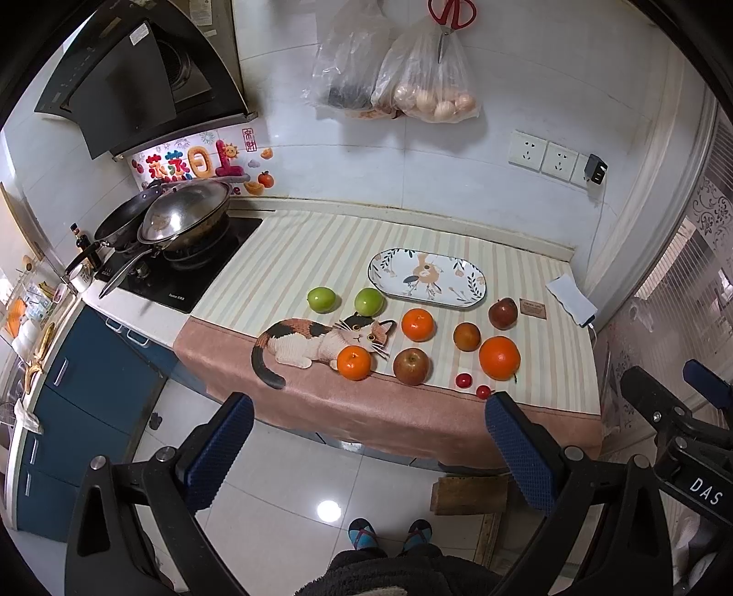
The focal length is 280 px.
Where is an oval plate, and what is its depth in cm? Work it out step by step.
Pixel: (406, 274)
Edges: (368, 267), (485, 287)
Size in the image = √((485 - 368)² + (287 - 267)²) = 119 px
Physical size ≈ 28.3 cm
Distance from the camera = focal length · physical size / size in the image = 280 · 28.3 / 119 = 66.6 cm
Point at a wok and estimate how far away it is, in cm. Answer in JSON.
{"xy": [182, 216], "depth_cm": 60.1}
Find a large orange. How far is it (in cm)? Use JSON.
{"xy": [500, 359], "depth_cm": 46.7}
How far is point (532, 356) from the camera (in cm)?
52.7
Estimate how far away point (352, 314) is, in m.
0.61
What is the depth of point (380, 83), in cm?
42.1
